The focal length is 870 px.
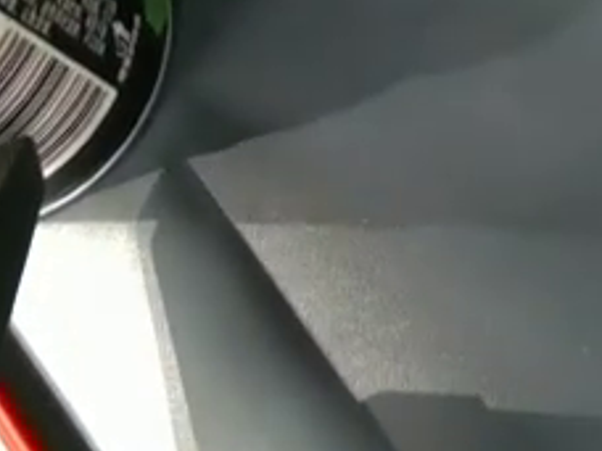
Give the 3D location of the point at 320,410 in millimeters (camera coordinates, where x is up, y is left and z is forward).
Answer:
(-28, -3, 133)

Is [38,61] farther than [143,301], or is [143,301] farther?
[143,301]

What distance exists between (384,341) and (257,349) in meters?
0.020

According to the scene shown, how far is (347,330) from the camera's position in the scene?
134mm

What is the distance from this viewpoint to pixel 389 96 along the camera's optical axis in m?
0.138

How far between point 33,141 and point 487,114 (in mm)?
69

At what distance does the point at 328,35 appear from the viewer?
14.2 cm

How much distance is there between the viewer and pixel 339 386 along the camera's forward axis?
0.133 metres

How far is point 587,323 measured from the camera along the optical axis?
0.411ft

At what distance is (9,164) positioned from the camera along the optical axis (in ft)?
0.389

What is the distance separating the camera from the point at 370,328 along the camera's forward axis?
133 mm

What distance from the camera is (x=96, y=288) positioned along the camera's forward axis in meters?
0.147

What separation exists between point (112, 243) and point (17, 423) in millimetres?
35

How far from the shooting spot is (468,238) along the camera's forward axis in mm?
131

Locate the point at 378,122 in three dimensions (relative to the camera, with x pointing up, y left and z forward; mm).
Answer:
(16, -12, 137)

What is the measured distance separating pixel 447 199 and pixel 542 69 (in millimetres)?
25

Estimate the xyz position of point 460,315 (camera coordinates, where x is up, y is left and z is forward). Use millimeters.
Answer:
(-13, -24, 130)
